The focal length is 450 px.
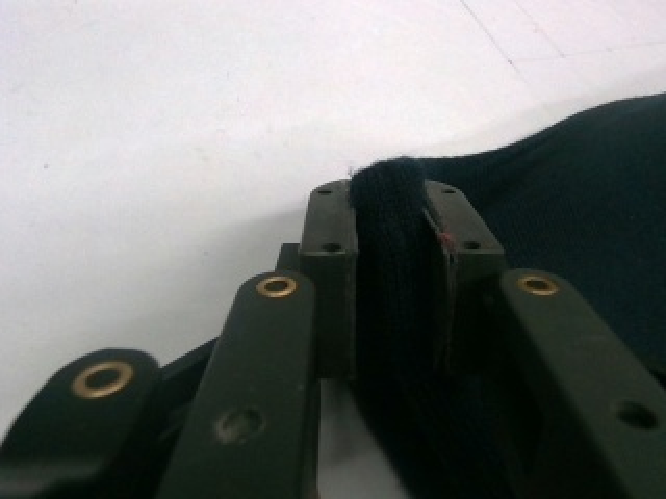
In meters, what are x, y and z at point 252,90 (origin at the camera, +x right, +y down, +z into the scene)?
(-0.025, -0.050, 0.142)

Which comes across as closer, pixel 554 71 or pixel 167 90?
pixel 167 90

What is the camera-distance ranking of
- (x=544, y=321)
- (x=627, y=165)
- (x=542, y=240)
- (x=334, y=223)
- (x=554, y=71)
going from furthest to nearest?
1. (x=554, y=71)
2. (x=627, y=165)
3. (x=542, y=240)
4. (x=334, y=223)
5. (x=544, y=321)

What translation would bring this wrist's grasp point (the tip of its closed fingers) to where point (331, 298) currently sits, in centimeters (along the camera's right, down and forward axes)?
(-1.1, 1.3, -2.4)

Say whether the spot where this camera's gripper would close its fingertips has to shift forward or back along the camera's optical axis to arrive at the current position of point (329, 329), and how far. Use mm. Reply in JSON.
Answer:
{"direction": "back", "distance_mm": 23}

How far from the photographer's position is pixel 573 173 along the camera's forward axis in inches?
5.43

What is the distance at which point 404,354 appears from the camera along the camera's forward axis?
0.297ft

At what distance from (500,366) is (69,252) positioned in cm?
9.6

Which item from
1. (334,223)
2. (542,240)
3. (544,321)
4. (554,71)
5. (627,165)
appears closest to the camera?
(544,321)

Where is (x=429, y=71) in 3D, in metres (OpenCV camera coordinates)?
(0.036, -0.065, 0.164)

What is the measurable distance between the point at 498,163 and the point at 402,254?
58mm

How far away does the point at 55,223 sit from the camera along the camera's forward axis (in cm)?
10.9

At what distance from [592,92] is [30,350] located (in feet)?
0.679

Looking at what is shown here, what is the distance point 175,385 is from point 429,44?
0.157 metres

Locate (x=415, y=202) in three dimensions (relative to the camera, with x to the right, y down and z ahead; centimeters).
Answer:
(1.8, -1.0, 9.9)

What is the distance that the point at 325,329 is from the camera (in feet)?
0.276

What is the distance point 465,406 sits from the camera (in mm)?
87

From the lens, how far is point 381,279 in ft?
0.306

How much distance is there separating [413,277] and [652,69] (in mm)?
191

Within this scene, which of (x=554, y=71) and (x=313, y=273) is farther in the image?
(x=554, y=71)

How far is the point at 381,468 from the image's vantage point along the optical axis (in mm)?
91

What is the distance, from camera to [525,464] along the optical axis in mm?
64

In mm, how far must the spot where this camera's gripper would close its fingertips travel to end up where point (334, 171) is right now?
33

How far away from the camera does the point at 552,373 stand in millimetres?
57

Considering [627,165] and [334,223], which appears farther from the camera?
[627,165]

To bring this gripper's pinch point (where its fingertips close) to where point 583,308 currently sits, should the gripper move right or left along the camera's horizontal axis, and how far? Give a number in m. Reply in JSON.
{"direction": "right", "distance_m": 0.029}

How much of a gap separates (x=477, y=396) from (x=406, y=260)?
0.099ft
